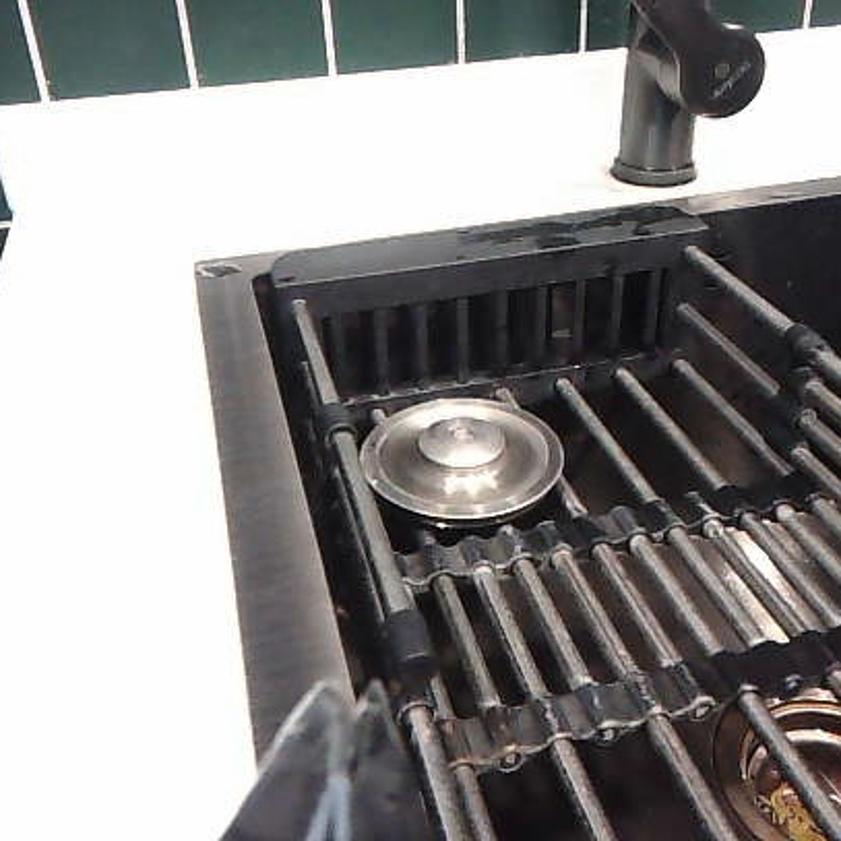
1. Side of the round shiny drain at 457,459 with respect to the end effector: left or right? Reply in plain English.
Right, that's it.
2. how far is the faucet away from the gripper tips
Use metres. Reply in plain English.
It measures 0.400 metres.
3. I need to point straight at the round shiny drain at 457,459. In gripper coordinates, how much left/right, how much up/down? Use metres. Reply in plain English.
It's 0.014 metres to the right and 0.148 metres down.
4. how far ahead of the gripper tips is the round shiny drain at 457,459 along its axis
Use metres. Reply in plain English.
Roughly 0.251 metres ahead of the tips.
